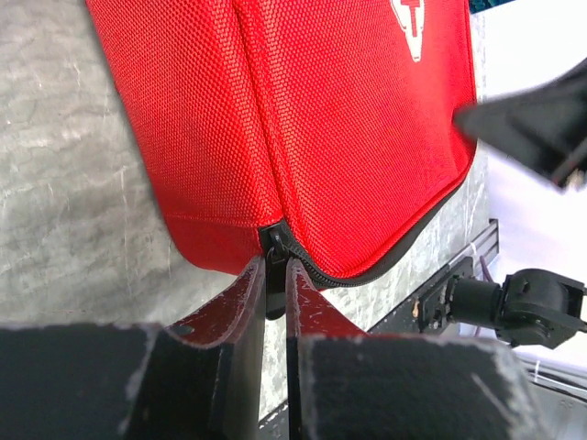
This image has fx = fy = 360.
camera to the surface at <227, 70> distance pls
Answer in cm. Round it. 12cm
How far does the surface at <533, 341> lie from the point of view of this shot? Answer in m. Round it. 0.42m
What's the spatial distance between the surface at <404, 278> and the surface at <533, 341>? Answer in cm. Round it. 17cm
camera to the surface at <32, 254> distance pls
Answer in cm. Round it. 15cm
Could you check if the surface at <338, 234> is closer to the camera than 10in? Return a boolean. True
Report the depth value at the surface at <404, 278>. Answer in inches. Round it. 17in
